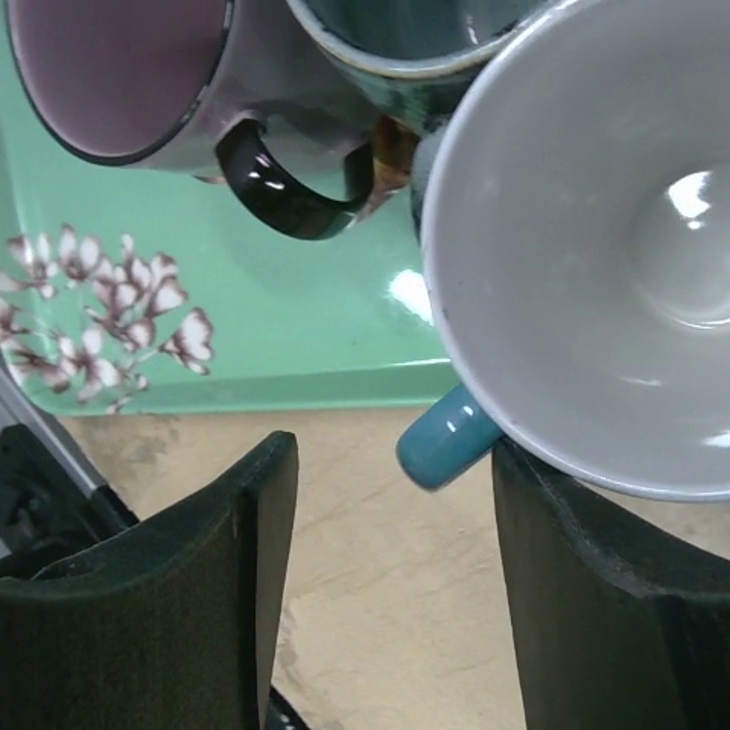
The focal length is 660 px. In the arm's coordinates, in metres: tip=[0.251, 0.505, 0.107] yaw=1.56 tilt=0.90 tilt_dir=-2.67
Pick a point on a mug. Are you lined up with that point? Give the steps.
Mug: pixel (606, 259)
Spot straight below the gripper: (394, 443)
Gap right in the picture ≈ 0.048 m
Gap up in the picture ≈ 0.040 m
Picture right, in the arm's axes = (cos(yaw), sin(yaw)) = (cos(1.56), sin(1.56)) = (0.011, 1.000)
Picture up, in the arm's axes = (-sin(yaw), cos(yaw)) = (-1.000, 0.011)
Move = gap right * picture right + gap up * picture up = 0.048 * (0.011, 1.000) + 0.040 * (-1.000, 0.011) = (-0.039, 0.048) m
New position = tip + move = (0.251, 0.505) + (-0.039, 0.048) = (0.212, 0.553) m
Distance to move = sqrt((-0.039)^2 + 0.048^2) = 0.062 m
Lined up (within 0.02 m)? 0.062 >= 0.02, so no
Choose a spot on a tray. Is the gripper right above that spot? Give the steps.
Tray: pixel (177, 312)
Spot straight below the gripper: (394, 443)
Gap right in the picture ≈ -0.161 m
Gap up in the picture ≈ 0.024 m
Picture right, in the arm's axes = (cos(yaw), sin(yaw)) = (cos(1.56), sin(1.56)) = (0.011, 1.000)
Picture up, in the arm's axes = (-sin(yaw), cos(yaw)) = (-1.000, 0.011)
Move = gap right * picture right + gap up * picture up = -0.161 * (0.011, 1.000) + 0.024 * (-1.000, 0.011) = (-0.026, -0.161) m
New position = tip + move = (0.251, 0.505) + (-0.026, -0.161) = (0.225, 0.344) m
Distance to move = sqrt((-0.026)^2 + (-0.161)^2) = 0.163 m
Lined up (within 0.02 m)? 0.163 >= 0.02, so no
